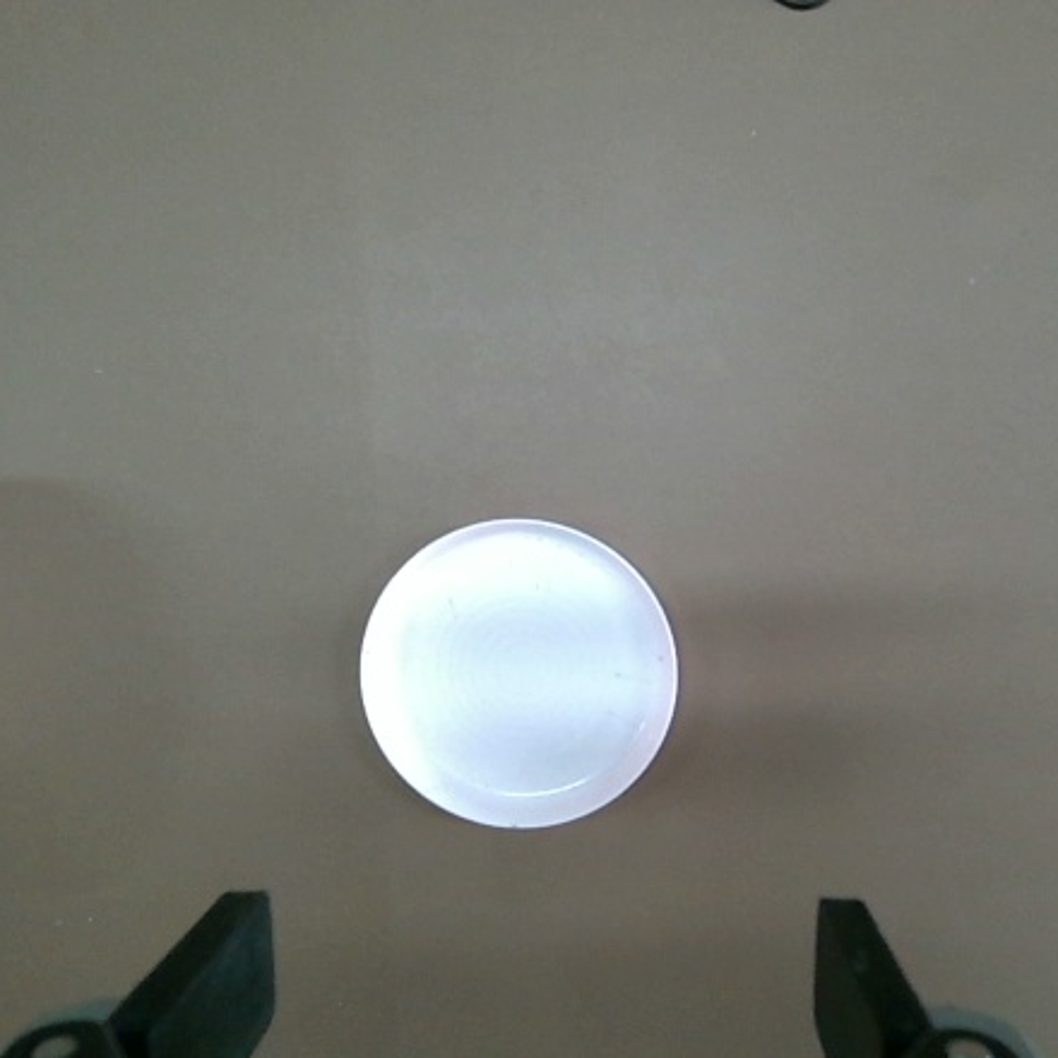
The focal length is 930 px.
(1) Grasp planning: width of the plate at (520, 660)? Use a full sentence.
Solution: The plate at (520, 660) measures 185 millimeters across.
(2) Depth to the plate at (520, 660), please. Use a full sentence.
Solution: The depth at the plate at (520, 660) is 559 millimeters.
